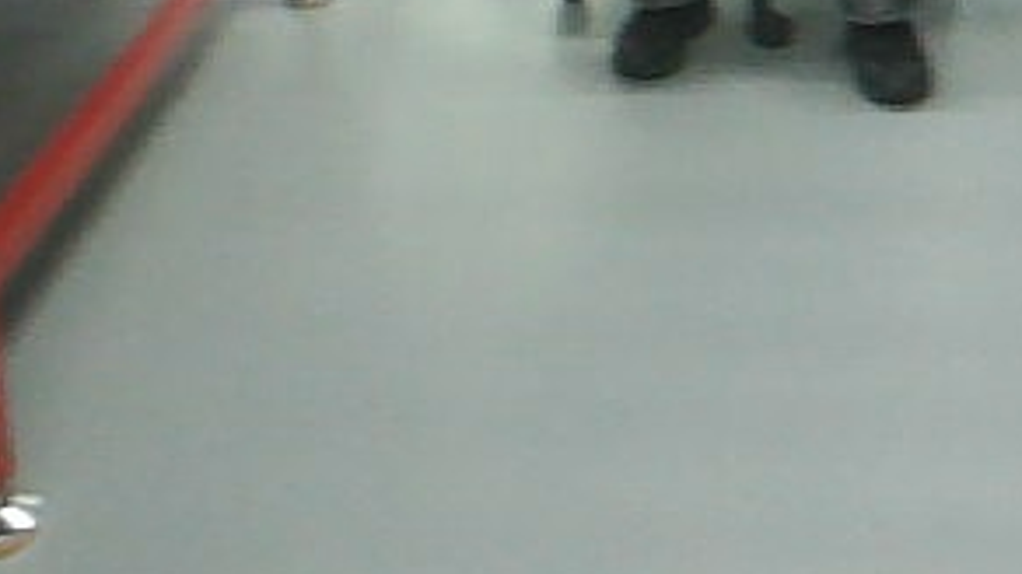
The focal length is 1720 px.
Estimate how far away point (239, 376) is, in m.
1.815
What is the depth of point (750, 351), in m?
1.814
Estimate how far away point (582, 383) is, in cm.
176.8
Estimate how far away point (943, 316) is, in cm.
185.1
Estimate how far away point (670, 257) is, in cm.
199.5
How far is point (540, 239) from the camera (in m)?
2.026
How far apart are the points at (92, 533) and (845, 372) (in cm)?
74.7
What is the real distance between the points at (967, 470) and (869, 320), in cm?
28.9
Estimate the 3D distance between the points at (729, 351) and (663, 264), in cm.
19.9
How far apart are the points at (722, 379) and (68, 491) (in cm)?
64.7
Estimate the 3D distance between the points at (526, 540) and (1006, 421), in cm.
49.6
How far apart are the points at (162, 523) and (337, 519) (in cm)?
15.9
